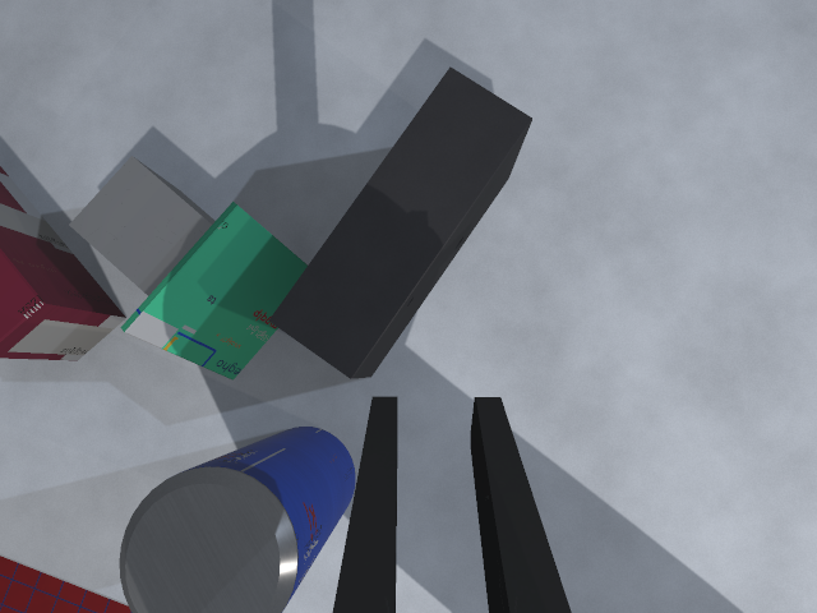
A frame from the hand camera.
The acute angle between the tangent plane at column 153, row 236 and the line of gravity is 90 degrees.
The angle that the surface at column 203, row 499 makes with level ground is 0 degrees.
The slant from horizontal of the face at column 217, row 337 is 63 degrees.
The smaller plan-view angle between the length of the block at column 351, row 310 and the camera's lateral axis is 55 degrees.
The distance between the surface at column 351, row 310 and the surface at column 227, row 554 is 10.1 cm.
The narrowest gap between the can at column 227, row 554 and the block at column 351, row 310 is 3.5 cm.
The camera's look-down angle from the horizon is 83 degrees.
